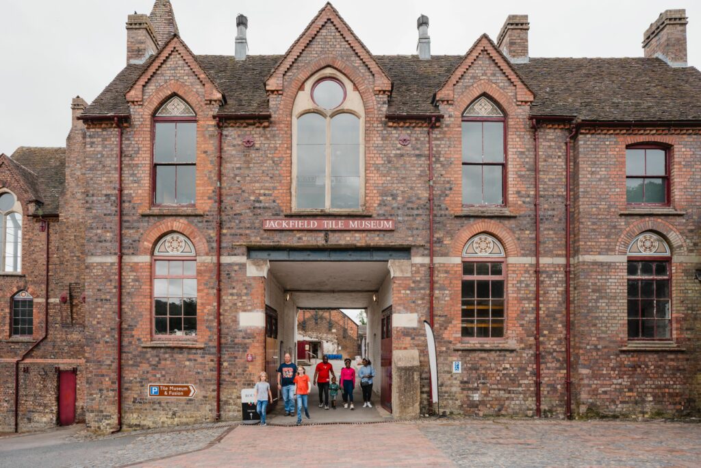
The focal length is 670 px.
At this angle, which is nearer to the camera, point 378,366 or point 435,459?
point 435,459

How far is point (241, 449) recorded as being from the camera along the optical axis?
13.4m

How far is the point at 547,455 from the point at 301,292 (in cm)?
1363

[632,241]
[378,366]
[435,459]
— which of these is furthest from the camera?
[378,366]

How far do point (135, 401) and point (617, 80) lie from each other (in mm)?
16363

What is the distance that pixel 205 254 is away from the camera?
17.5 meters

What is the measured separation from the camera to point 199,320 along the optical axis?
684 inches

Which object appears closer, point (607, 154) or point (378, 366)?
point (607, 154)

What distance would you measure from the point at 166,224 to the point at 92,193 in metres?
2.15

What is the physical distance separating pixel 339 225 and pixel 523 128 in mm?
5558

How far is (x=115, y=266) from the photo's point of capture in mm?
17547

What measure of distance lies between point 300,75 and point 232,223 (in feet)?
14.3

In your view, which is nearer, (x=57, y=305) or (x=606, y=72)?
(x=606, y=72)

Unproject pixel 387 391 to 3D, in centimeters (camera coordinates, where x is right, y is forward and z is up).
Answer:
(108, 1933, -457)

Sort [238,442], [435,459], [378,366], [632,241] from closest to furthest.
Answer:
[435,459]
[238,442]
[632,241]
[378,366]

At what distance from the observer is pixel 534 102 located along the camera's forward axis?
18.5 metres

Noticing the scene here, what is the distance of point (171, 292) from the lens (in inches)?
698

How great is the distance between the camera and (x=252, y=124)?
17.7 metres

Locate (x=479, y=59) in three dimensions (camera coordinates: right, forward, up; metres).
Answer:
(3.49, 18.00, 4.72)

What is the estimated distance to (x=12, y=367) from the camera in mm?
25188

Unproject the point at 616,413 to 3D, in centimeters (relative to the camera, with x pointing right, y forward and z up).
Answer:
(672, 1680, -453)

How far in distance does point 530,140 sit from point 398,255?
4.70 m

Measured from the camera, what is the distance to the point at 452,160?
1769cm
